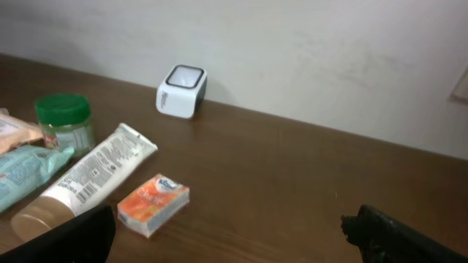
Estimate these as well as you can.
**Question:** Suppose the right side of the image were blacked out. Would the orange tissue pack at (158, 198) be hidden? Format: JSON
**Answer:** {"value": "no"}

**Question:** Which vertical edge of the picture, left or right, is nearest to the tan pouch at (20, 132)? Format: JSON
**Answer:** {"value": "left"}

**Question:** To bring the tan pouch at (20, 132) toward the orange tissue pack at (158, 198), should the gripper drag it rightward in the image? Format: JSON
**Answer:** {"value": "yes"}

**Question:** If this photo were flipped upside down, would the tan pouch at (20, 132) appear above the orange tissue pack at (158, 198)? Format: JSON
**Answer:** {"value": "no"}

